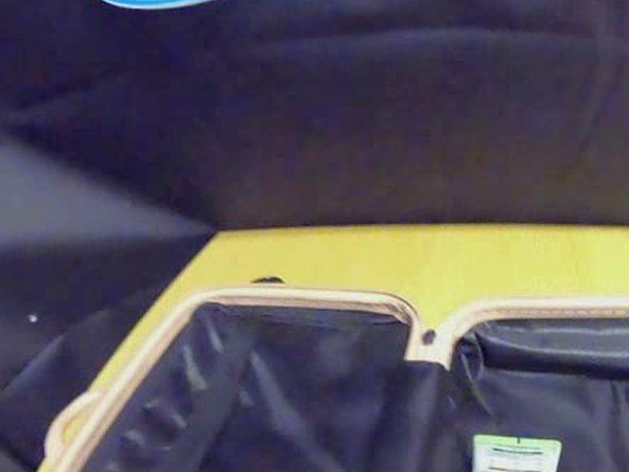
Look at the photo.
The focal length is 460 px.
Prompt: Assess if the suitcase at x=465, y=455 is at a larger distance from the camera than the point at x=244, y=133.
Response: no

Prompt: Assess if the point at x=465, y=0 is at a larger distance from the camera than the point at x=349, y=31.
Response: no

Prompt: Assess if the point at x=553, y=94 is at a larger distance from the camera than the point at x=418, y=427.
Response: yes

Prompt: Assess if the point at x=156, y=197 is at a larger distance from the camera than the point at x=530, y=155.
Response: yes

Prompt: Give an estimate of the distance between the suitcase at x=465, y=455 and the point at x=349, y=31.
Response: 0.362 metres

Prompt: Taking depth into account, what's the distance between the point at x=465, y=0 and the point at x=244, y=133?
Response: 0.253 metres

